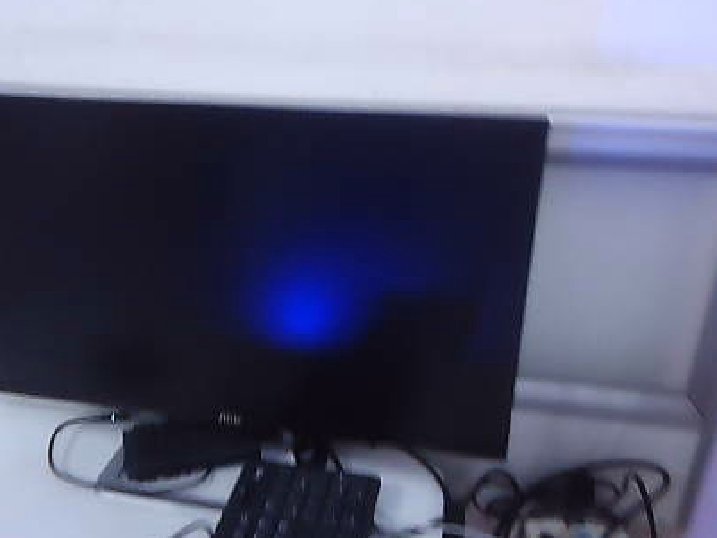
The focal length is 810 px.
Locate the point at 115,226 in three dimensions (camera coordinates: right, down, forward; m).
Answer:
(-0.224, -0.040, 0.737)

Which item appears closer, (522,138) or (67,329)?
(522,138)

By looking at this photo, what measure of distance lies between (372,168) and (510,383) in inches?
8.93

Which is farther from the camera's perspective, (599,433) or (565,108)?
(599,433)

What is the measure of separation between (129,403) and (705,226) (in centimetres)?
58.5

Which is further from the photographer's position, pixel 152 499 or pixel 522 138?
pixel 152 499

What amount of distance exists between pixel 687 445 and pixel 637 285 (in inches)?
6.94

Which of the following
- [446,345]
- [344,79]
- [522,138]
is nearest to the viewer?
[522,138]

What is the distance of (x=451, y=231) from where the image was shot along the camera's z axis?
68.2cm

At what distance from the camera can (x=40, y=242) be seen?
0.759m

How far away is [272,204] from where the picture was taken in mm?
701

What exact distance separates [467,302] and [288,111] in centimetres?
22.0

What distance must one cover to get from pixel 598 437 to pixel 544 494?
0.082m

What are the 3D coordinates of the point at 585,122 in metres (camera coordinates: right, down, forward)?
(0.199, -0.129, 0.749)

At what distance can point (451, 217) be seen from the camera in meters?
0.677

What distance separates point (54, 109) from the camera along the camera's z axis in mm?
703

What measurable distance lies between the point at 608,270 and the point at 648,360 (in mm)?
109

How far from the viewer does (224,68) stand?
2.648ft

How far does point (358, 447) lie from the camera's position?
892 millimetres

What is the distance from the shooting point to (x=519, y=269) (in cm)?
68.4

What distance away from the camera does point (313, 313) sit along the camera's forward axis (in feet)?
2.418

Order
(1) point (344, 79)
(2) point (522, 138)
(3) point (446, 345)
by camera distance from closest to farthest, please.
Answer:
(2) point (522, 138) < (3) point (446, 345) < (1) point (344, 79)

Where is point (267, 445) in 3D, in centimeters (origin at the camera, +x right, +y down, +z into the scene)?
(-10.0, 19.4, 87.7)
